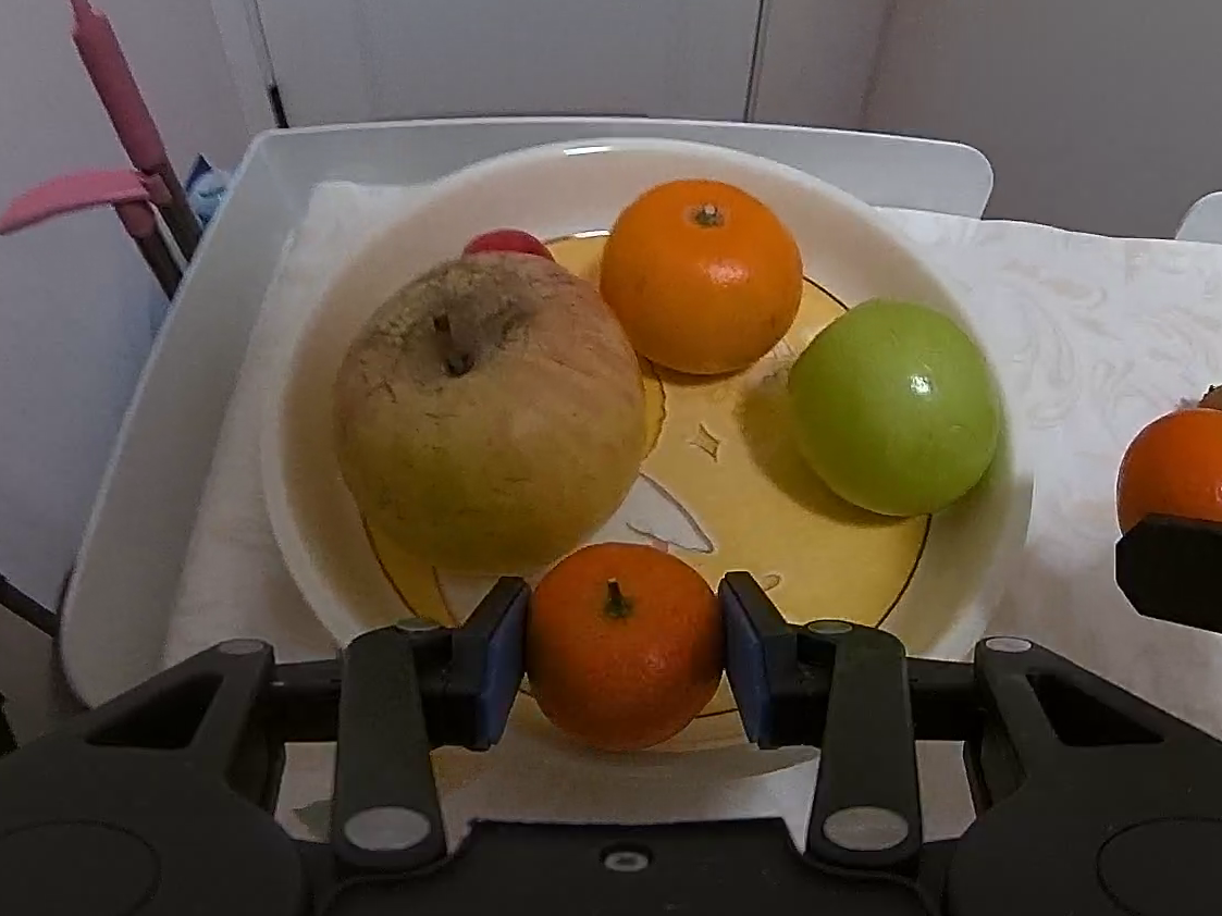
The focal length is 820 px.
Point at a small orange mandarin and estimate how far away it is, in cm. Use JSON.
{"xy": [624, 645], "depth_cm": 12.7}
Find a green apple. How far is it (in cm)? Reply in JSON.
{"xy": [895, 403], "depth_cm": 18.1}
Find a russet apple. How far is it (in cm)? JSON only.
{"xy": [493, 413], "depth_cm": 15.6}
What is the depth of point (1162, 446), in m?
0.13
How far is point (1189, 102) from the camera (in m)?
0.47
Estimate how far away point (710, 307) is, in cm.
21.4
